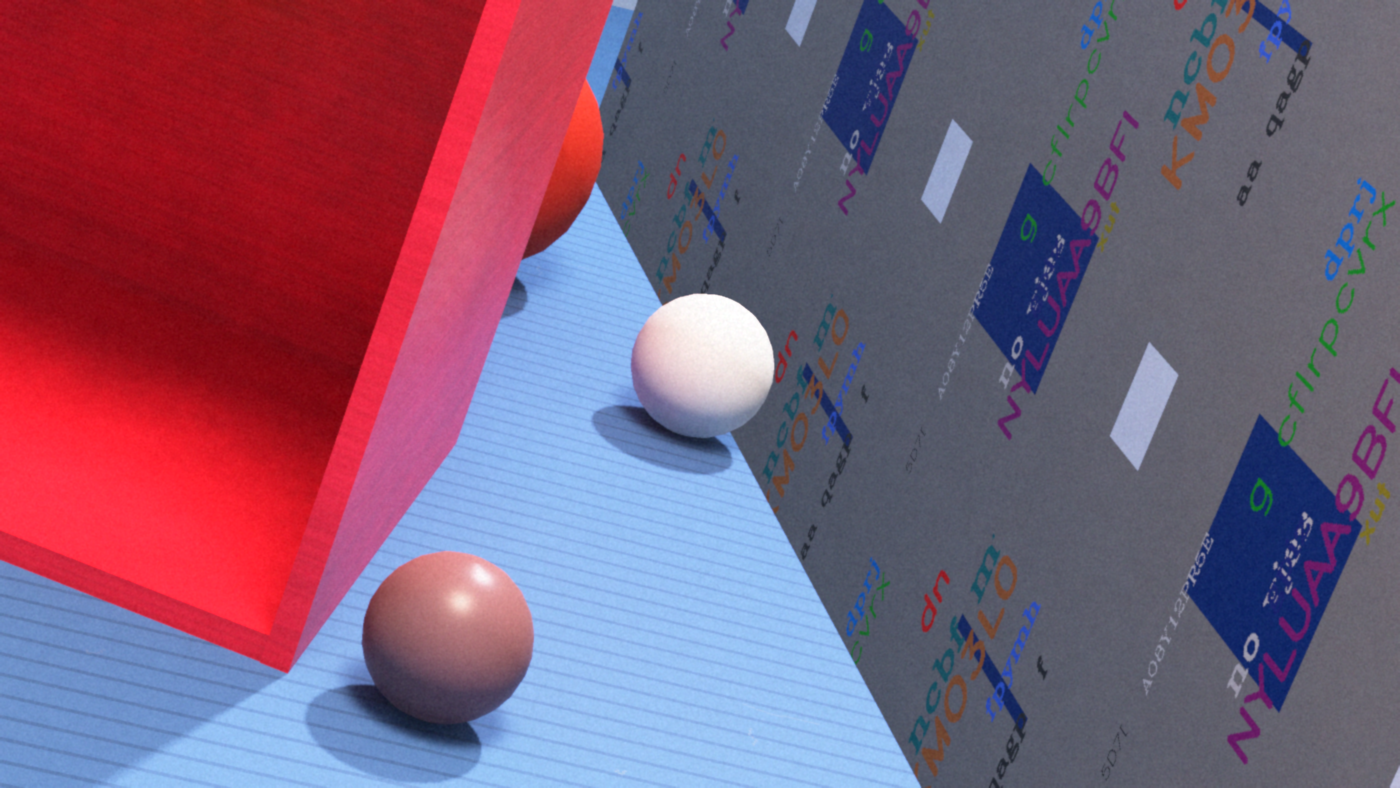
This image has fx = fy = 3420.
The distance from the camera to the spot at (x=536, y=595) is 81 centimetres.
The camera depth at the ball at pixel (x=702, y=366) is 93 centimetres.
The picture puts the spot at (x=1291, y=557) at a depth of 125 centimetres.
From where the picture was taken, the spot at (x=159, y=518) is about 75 centimetres away.
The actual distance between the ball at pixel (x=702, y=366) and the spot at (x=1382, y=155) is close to 43 centimetres.
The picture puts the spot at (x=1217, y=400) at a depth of 134 centimetres.
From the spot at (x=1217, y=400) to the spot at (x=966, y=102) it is 37 centimetres.
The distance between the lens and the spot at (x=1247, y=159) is 137 centimetres.
